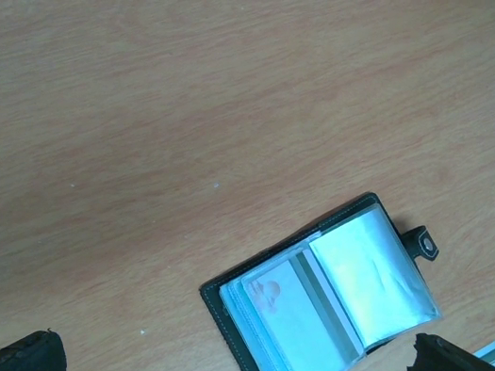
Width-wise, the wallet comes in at 0.099 m.
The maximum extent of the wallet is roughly 0.164 m.
